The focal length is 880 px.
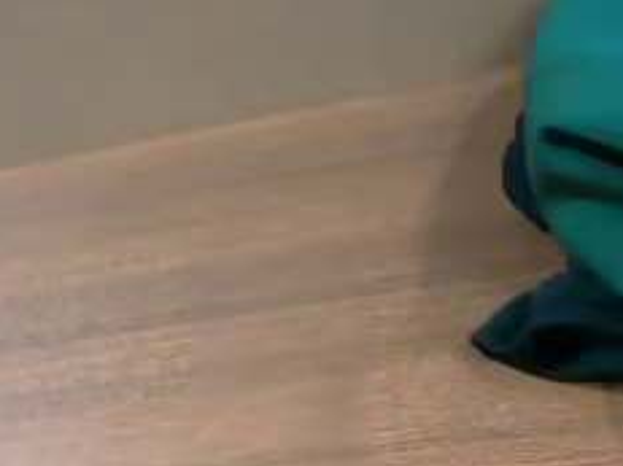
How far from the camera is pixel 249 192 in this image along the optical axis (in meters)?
0.530

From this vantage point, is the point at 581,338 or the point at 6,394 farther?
the point at 6,394

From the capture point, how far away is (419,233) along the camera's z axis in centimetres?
44.8

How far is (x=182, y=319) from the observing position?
43.4cm

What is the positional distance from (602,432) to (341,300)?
14.4cm

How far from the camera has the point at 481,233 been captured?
0.435 m

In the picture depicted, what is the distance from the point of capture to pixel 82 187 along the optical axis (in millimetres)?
590

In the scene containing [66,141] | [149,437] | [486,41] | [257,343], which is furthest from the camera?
[66,141]

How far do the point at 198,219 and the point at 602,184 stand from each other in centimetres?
26.8

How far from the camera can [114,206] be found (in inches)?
21.86

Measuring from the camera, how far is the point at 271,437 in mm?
350

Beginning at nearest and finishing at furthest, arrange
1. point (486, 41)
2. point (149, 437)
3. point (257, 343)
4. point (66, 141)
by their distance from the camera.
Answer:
1. point (149, 437)
2. point (257, 343)
3. point (486, 41)
4. point (66, 141)

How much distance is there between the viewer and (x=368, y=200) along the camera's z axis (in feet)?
1.600

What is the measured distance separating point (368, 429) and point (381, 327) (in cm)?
6.2

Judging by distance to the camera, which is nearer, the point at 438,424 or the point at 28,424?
the point at 438,424

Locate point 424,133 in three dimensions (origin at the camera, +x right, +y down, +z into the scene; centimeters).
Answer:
(7.1, -6.2, 53.9)

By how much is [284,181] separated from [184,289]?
0.348 ft

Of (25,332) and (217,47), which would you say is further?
(217,47)

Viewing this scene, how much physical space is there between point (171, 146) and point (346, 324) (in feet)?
0.856

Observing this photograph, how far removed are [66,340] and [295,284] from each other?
11.7 centimetres

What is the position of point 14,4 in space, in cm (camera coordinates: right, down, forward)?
(-19.2, -14.9, 57.6)

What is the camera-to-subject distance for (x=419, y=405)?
1.131ft

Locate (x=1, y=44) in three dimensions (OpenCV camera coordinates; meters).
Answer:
(-0.206, -0.126, 0.593)
